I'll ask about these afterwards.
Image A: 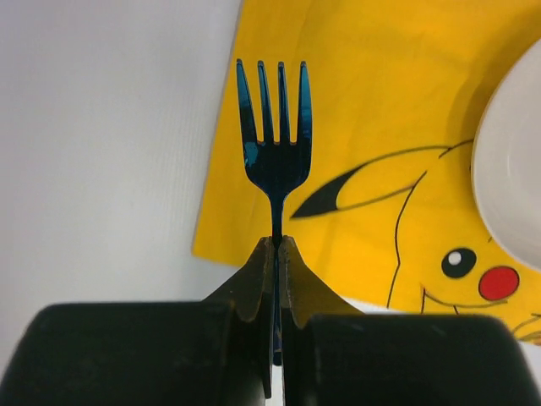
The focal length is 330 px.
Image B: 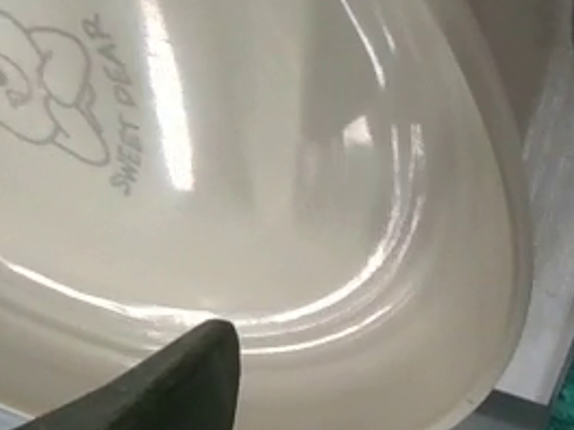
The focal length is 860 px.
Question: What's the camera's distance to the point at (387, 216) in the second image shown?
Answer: About 16.1 centimeters.

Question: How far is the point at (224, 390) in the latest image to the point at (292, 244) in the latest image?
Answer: About 4.7 centimeters, straight-line.

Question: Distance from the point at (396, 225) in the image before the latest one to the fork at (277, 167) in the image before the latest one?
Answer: Somewhere around 16.8 centimeters.

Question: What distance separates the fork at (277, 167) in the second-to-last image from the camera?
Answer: Approximately 14.0 centimeters.

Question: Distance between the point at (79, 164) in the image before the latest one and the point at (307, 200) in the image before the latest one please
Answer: Best guess: 18.6 centimeters.

